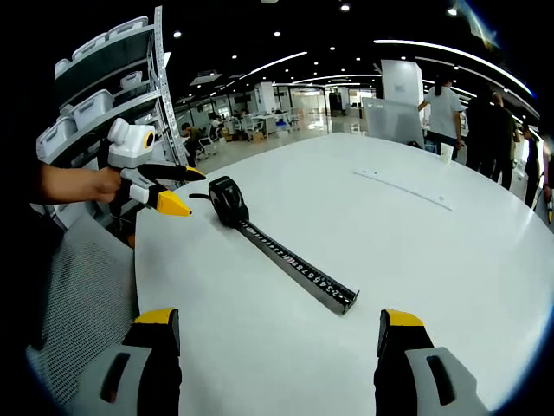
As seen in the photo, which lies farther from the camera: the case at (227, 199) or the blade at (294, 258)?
The case
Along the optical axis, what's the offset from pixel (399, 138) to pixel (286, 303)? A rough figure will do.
Approximately -0.69 m
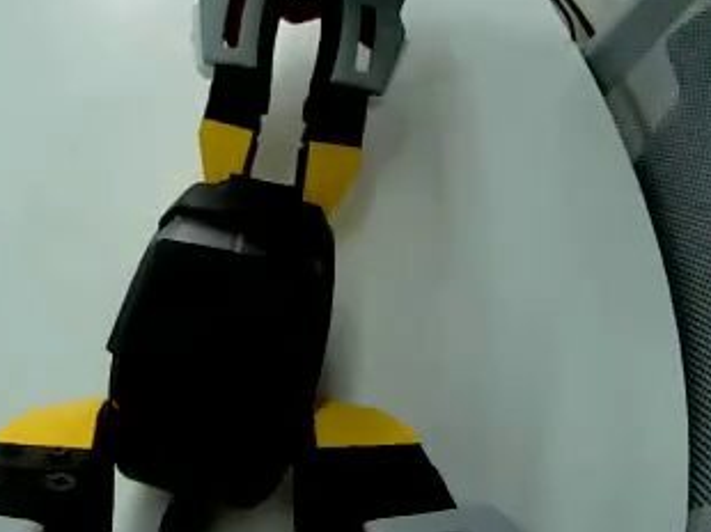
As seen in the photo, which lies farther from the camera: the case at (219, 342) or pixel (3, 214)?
Pixel (3, 214)
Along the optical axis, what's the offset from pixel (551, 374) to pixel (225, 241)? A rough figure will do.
Approximately -0.12 m
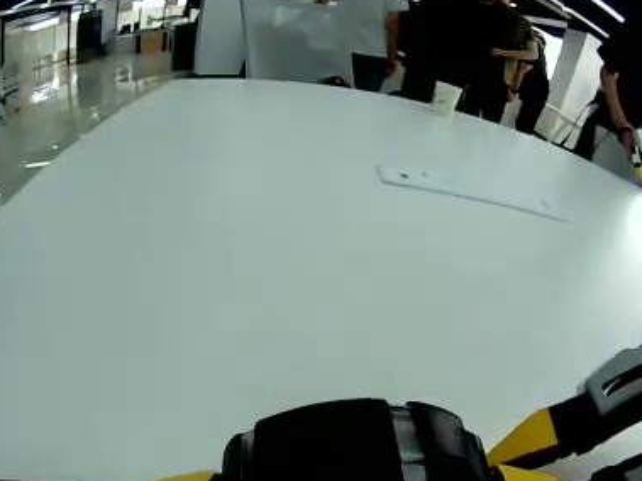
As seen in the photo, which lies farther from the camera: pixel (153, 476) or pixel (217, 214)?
Pixel (217, 214)
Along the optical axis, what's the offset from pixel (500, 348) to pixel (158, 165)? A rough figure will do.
Approximately 0.19 m
